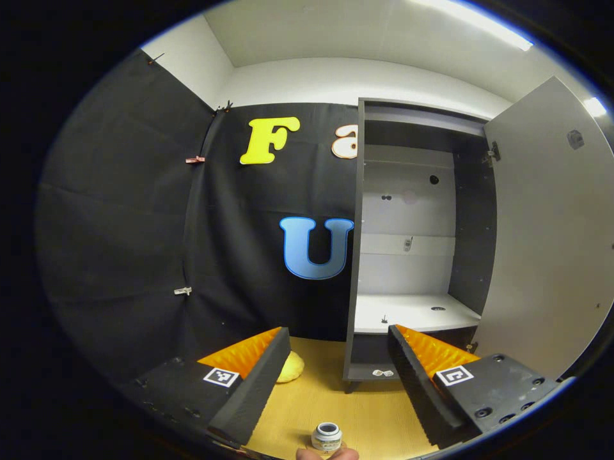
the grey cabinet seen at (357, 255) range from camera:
16.1 in
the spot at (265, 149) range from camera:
37.3 in
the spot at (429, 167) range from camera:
24.9 in
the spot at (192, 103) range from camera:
30.1 in
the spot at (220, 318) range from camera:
37.4 in
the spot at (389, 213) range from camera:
26.3 in
